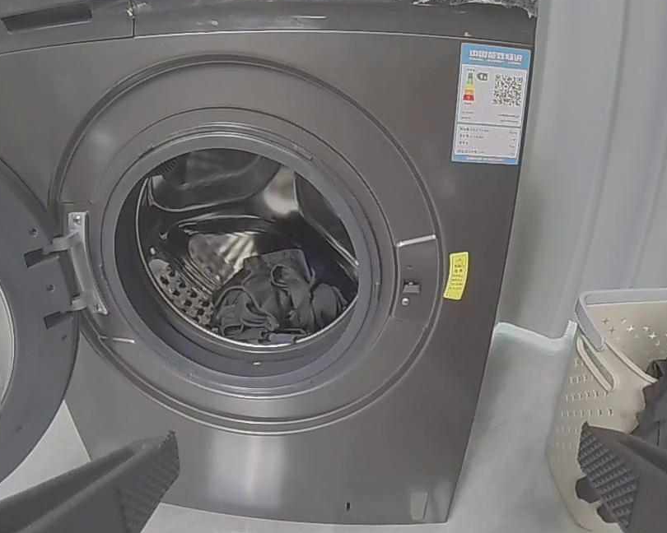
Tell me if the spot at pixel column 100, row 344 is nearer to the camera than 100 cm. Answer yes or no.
yes
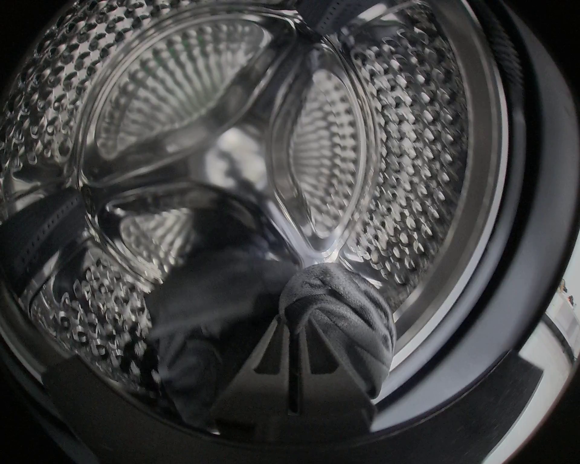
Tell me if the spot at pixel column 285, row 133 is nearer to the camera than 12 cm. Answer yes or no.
no
